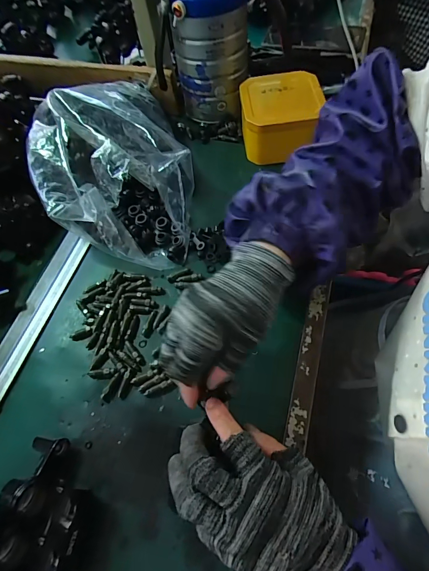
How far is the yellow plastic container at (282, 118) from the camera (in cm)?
44.3
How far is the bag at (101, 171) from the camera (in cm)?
41.3
